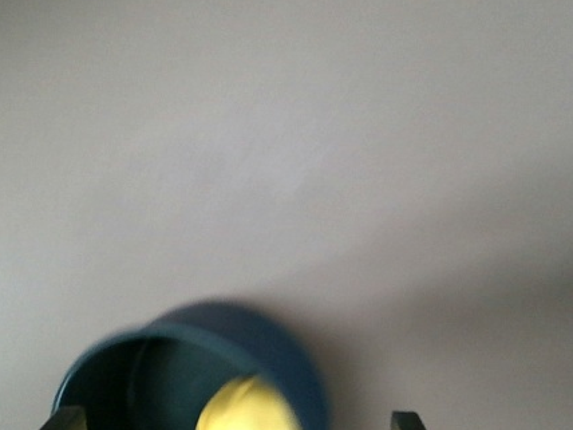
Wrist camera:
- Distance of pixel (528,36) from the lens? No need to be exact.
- 308 mm
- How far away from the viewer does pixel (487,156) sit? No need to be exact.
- 319 mm
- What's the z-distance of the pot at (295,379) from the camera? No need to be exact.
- 314 mm
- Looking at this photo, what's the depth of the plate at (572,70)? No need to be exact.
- I'd need a view that shows the plate, and this one doesn't.
